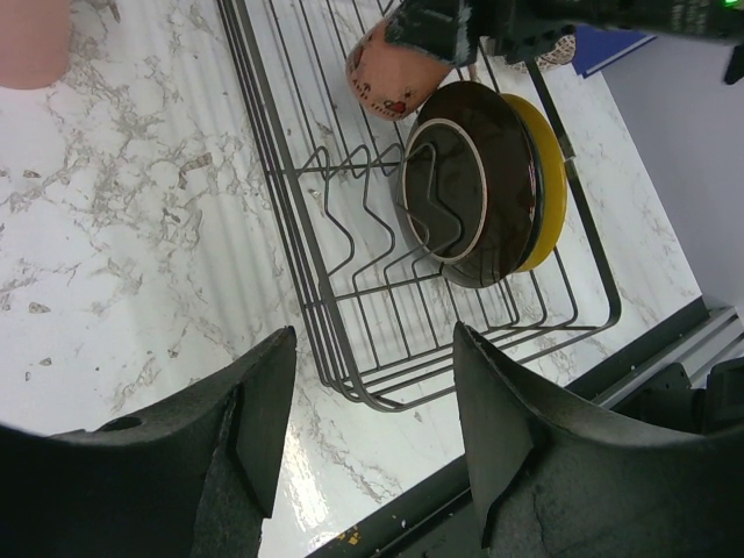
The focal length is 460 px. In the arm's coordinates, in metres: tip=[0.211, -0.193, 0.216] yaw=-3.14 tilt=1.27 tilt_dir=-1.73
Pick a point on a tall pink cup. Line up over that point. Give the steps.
Tall pink cup: pixel (35, 26)
Spot straight below the gripper: (238, 396)
Offset right in the picture ~ -0.151 m
Offset up in the picture ~ 0.196 m
Picture right, in the arm's axes = (cos(yaw), sin(yaw)) = (cos(-3.14), sin(-3.14)) = (-1.000, -0.002)
Picture up, in the arm's axes = (-sin(yaw), cos(yaw)) = (0.002, -1.000)
Move = offset right * picture right + offset up * picture up = -0.151 * (-1.000, -0.002) + 0.196 * (0.002, -1.000) = (0.151, -0.196) m
Goal = tip + move = (0.211, -0.193) + (0.151, -0.196) = (0.362, -0.389) m
Length of the move = sqrt(0.151**2 + (-0.196)**2) = 0.247 m
Lined up before the move (within 0.02 m)? 0.247 >= 0.02, so no
